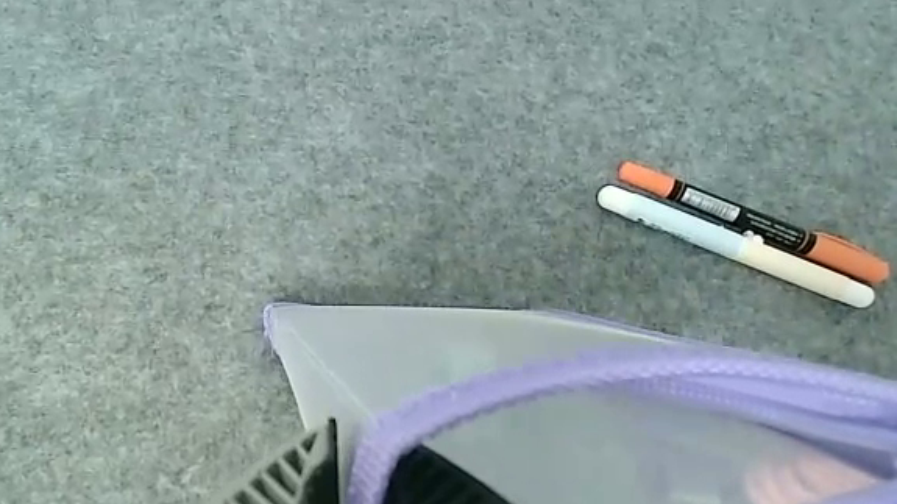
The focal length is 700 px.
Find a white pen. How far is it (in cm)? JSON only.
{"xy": [638, 208], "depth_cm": 33.7}
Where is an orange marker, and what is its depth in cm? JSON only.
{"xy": [832, 252], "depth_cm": 34.5}
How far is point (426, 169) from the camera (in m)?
0.333
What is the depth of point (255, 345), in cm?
30.2
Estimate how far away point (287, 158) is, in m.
0.324
